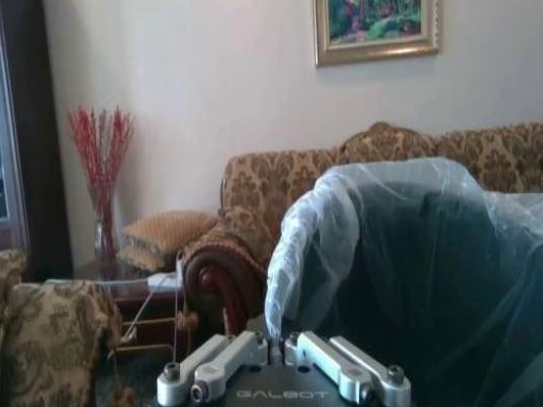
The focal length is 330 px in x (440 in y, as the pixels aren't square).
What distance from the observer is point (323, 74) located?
222.4cm

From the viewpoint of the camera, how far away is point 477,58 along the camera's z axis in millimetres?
2245

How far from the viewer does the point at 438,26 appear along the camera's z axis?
7.306 feet

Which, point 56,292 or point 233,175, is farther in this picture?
point 233,175

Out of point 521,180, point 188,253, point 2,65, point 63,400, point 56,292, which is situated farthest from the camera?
point 521,180

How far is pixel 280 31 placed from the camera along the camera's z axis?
2.195 m

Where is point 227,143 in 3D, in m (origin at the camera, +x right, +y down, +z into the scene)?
(-0.301, -0.299, 2.217)

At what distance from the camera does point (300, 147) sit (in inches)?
88.13

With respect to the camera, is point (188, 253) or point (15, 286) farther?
point (188, 253)

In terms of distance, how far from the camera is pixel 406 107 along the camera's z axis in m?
2.250

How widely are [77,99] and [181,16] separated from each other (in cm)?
81.3

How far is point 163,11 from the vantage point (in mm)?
2153

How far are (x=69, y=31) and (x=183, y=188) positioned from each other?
1.077 m

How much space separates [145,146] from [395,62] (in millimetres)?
1705

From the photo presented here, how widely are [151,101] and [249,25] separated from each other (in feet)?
2.439

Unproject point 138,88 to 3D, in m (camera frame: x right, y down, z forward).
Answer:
(-0.890, -0.574, 2.176)

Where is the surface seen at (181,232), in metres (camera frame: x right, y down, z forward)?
(-0.483, 0.116, 1.739)

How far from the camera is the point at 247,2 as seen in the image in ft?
7.129

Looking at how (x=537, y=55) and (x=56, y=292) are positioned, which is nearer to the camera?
(x=56, y=292)

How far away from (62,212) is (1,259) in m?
1.471

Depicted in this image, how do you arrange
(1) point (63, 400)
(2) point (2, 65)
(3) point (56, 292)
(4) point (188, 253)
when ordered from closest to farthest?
1. (1) point (63, 400)
2. (3) point (56, 292)
3. (4) point (188, 253)
4. (2) point (2, 65)

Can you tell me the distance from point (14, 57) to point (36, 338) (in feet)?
5.211

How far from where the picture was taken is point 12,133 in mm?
1764
